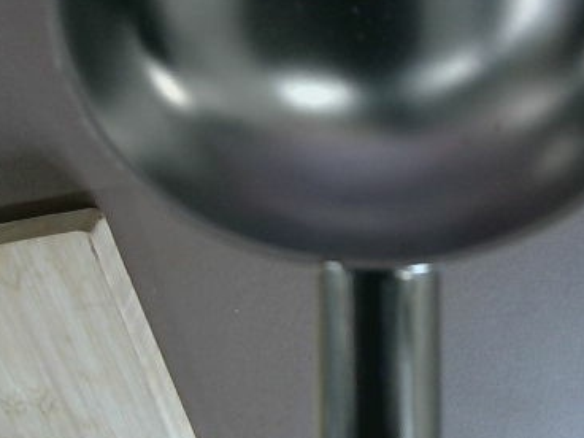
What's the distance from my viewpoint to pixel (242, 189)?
12.6 cm from the camera.
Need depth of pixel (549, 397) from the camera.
The camera is 30.3 cm from pixel (549, 397).
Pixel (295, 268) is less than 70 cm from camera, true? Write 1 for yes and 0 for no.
1
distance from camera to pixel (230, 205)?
It's roughly 12.8 cm from the lens.
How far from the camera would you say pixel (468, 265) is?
Depth: 27.1 cm.
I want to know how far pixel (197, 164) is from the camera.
I'd estimate 12.6 cm.
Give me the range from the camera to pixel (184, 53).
It's about 12.0 cm away.
